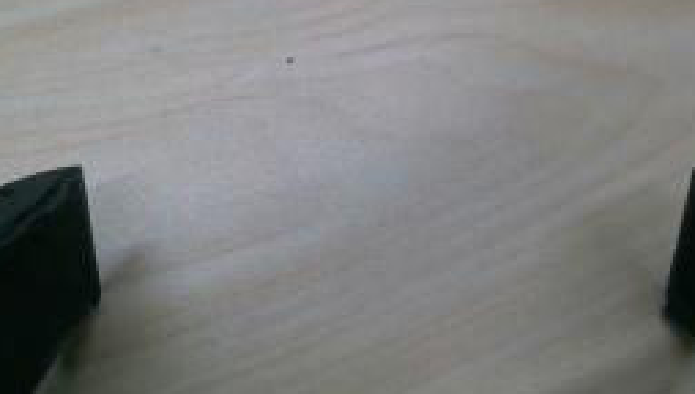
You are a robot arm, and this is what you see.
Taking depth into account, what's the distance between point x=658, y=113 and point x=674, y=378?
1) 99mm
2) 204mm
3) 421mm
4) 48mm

4)

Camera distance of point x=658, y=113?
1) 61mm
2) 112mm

2)

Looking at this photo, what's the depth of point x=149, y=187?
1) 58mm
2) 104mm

2)

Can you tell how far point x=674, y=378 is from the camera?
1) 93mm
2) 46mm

1)

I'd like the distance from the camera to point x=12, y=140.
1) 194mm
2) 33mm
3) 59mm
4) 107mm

4)

